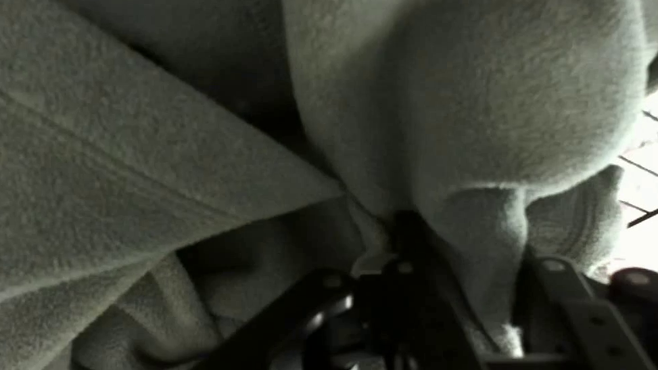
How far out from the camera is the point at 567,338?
0.312 ft

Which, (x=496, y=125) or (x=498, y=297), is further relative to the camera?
(x=498, y=297)

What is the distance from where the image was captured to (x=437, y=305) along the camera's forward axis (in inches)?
4.02

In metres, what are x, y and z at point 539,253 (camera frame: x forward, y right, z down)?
(0.135, 0.059, 0.019)

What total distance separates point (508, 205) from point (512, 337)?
1.78 inches

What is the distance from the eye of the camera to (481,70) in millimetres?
111

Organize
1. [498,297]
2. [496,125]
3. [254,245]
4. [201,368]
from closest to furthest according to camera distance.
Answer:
[201,368], [496,125], [498,297], [254,245]

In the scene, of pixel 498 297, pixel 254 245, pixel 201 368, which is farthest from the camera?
pixel 254 245

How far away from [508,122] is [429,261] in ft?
0.14

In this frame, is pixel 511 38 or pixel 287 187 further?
pixel 287 187

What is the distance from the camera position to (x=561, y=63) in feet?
0.35

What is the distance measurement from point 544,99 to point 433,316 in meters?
0.06

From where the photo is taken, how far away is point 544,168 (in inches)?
4.50

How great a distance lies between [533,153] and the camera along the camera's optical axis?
114mm

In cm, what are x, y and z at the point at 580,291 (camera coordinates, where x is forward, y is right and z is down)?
(11.2, 5.9, 2.5)

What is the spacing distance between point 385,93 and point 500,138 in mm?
33

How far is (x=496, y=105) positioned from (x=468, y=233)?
0.117 feet

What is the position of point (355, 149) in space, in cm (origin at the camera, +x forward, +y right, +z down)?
(14.0, 0.8, -1.0)

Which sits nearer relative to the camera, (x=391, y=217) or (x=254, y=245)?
(x=391, y=217)

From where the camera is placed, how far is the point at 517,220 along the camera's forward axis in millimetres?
125

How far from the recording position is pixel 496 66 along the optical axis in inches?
4.31

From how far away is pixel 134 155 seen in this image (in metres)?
0.13

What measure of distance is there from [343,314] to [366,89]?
0.188ft
